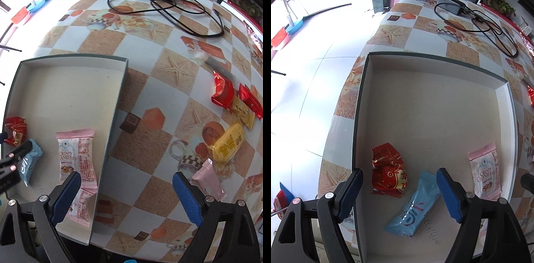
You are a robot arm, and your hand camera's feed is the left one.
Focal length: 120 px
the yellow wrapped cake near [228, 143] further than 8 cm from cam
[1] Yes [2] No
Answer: [1] Yes
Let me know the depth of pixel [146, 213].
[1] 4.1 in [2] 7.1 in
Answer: [2] 7.1 in
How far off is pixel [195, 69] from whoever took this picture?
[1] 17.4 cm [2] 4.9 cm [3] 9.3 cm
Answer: [1] 17.4 cm
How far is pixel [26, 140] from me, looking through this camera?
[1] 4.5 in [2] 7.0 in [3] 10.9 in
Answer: [2] 7.0 in
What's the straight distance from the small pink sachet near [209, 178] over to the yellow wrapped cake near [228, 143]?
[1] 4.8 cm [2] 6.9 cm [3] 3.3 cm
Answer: [2] 6.9 cm
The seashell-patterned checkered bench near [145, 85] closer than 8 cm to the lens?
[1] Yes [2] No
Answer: [2] No
